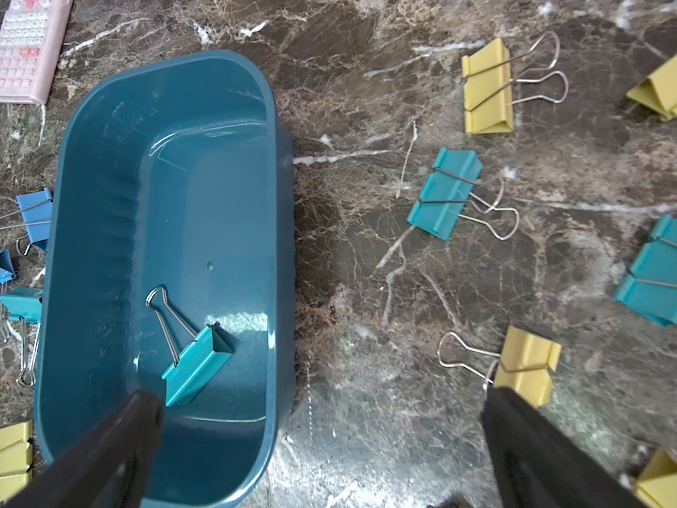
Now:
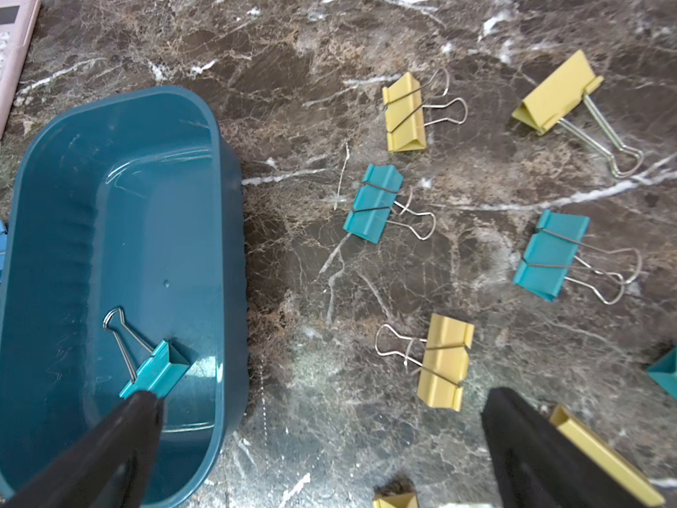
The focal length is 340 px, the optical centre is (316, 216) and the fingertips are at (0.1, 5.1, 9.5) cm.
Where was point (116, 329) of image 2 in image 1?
[158, 308]
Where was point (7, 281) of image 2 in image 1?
[53, 252]
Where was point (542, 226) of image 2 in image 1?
[658, 234]
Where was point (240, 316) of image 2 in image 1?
[289, 308]
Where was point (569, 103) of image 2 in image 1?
out of view
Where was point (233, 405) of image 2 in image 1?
[283, 403]
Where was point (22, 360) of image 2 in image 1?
[67, 333]
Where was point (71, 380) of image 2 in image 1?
[115, 357]
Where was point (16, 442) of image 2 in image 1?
[62, 414]
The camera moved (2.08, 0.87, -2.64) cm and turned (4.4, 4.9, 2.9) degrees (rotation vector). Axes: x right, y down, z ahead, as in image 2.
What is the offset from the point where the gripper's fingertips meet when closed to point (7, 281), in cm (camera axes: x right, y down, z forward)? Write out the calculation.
In image 1: (53, 252)
Lens distortion: small, but non-square pixels can throw off triangulation
Depth by eye ~ 23.3 cm
Right of the camera ~ -21.3 cm
Down from the camera ~ 4.1 cm
Offset = (right, down, depth) - fingertips = (-21.3, 4.1, 23.3) - (0.1, 5.1, 9.5) = (-21.4, -1.0, 13.8) cm
Between the fingers? no
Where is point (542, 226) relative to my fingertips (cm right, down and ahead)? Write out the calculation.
In image 1: (658, 234)
Lens distortion: small
With the camera's turn undone = (658, 234) rotated by (-4.4, -4.9, -2.9) degrees = (607, 243)
Disparity in x = 607 - 542 = 65 px
Pixels from centre = 607 - 316 = 291 px
Depth = (focal length * move right - pixels from centre * move ahead) / disparity = (340 * 2.08 - 291 * (-2.64)) / 65 = (707.2 - (-768.24)) / 65 = 1475.44 / 65 = 22.7 cm
Right of the camera = (x - centre x) * depth / focal length = (542 - 316) * 22.7 / 340 = 15.1 cm
Down from the camera = (y - centre y) * depth / focal length = (226 - 216) * 22.7 / 340 = 0.7 cm
Offset = (right, down, depth) - fingertips = (15.1, 0.7, 22.7) - (0.1, 5.1, 9.5) = (15.0, -4.4, 13.2) cm
Between the fingers? no
